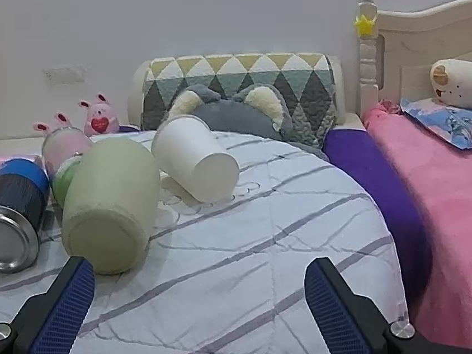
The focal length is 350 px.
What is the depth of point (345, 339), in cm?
7.9
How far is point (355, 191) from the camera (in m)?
0.327
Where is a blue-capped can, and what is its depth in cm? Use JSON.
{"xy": [3, 225], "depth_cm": 23.1}
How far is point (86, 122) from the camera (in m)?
1.064
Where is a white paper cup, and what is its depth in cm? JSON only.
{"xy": [187, 150], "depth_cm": 33.1}
